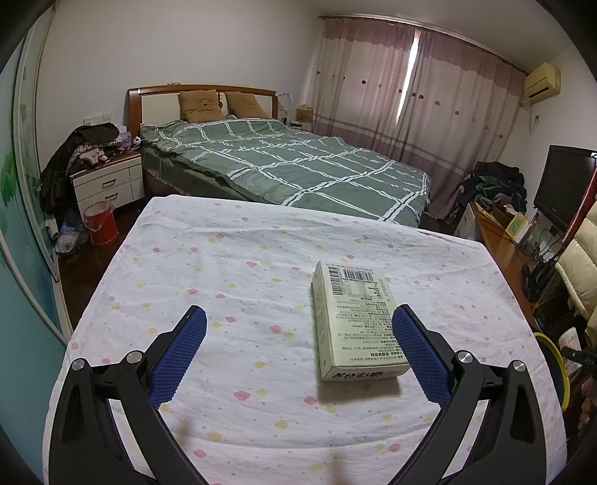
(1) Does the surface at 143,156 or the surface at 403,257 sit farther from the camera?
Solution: the surface at 143,156
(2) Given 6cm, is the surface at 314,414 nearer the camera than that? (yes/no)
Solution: no
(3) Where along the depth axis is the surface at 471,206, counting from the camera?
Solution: about 159cm
